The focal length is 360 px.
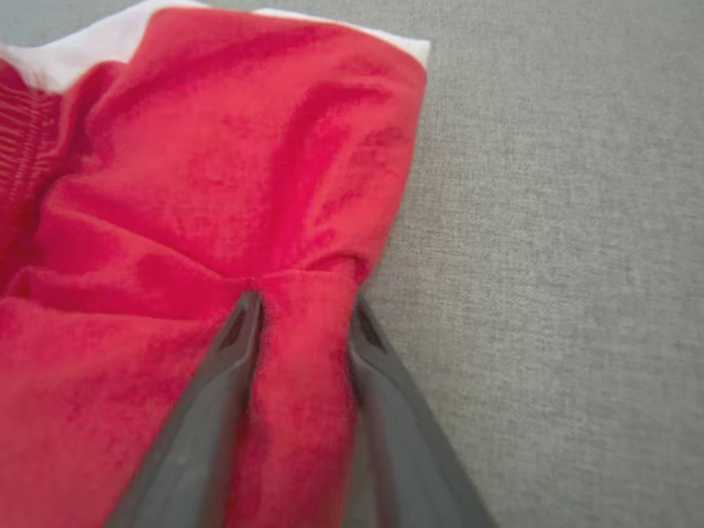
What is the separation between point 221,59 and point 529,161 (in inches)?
4.12

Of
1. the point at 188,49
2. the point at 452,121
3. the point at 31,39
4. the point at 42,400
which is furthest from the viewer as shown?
the point at 31,39

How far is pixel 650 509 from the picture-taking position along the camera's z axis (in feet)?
0.273

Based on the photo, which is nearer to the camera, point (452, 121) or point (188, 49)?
point (188, 49)

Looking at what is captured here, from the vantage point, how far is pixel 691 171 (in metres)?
0.125

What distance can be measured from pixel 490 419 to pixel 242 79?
0.119 meters

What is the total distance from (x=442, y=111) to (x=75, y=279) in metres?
0.139

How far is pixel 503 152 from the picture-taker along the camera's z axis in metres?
0.132

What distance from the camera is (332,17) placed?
0.613 feet

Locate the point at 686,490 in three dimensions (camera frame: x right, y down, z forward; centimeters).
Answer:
(7.9, 5.3, 8.4)

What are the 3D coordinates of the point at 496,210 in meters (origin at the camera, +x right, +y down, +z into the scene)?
(0.045, -0.017, 0.121)

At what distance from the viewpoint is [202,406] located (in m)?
0.069

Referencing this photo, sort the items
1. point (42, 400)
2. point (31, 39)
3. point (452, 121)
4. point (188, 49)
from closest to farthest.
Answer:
point (42, 400) → point (188, 49) → point (452, 121) → point (31, 39)

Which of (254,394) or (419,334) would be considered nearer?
(254,394)

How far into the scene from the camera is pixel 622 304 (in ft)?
0.343

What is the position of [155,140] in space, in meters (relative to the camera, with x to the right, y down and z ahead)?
(-0.061, -0.039, 0.109)

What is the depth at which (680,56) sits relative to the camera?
0.508 feet

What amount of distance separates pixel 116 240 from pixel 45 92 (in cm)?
5.8

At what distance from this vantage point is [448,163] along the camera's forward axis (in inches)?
5.14

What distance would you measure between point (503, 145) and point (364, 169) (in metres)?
0.057

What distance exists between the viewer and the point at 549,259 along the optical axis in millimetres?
112

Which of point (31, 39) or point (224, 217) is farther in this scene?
point (31, 39)
